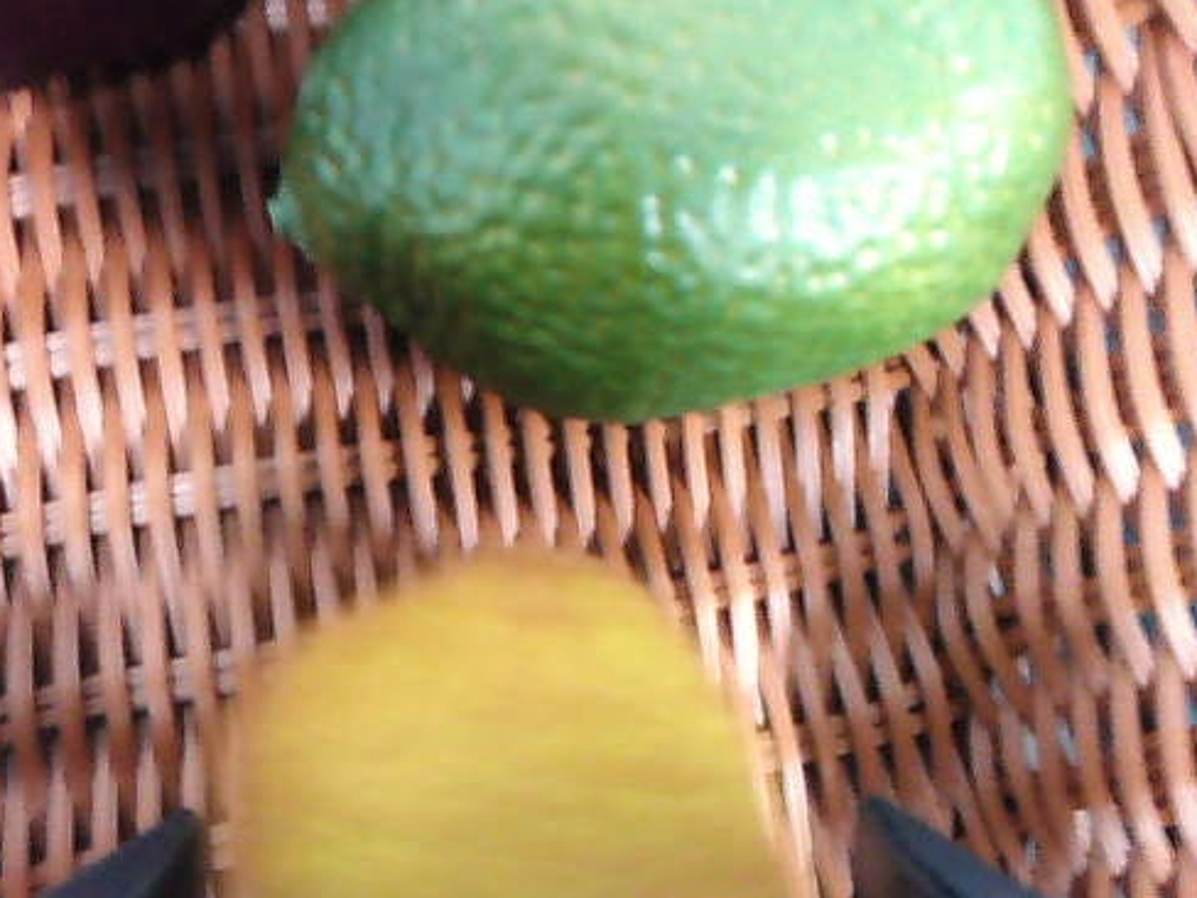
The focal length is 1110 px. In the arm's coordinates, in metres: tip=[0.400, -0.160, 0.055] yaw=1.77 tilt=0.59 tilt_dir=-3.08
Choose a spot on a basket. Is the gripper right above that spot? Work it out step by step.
Basket: pixel (72, 445)
Spot straight below the gripper: (545, 836)
Error right in the picture ≈ -0.060 m
Error up in the picture ≈ 0.049 m
Picture right, in the arm's axes = (cos(yaw), sin(yaw)) = (cos(1.77), sin(1.77)) = (-0.198, 0.980)
Picture up, in the arm's axes = (-sin(yaw), cos(yaw)) = (-0.980, -0.198)
Move = error right × picture right + error up × picture up = -0.060 × (-0.198, 0.980) + 0.049 × (-0.980, -0.198) = (-0.036, -0.069) m
New position = tip + move = (0.400, -0.160) + (-0.036, -0.069) = (0.364, -0.229) m
Distance to move = √((-0.036)² + (-0.069)²) = 0.078 m
Lined up (within 0.02 m)? 0.078 ≥ 0.02, so no
